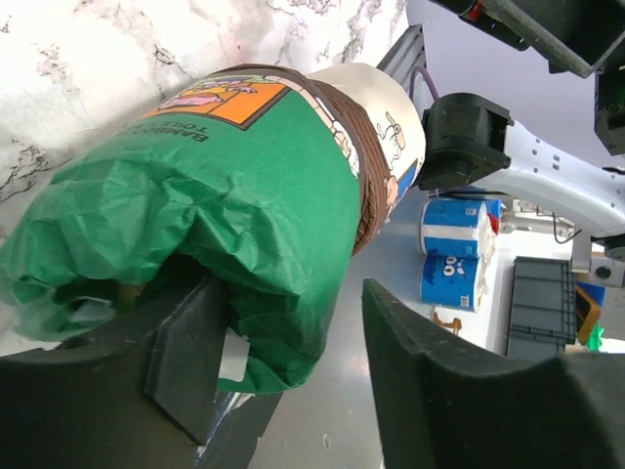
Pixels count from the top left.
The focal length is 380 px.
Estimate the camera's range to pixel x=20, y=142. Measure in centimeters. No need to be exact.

~15 cm

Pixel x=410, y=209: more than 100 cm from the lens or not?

no

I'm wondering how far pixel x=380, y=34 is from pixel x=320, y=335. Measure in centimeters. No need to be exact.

~47 cm

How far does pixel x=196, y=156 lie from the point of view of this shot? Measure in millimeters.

~109 mm

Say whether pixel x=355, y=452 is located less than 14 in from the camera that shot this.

no

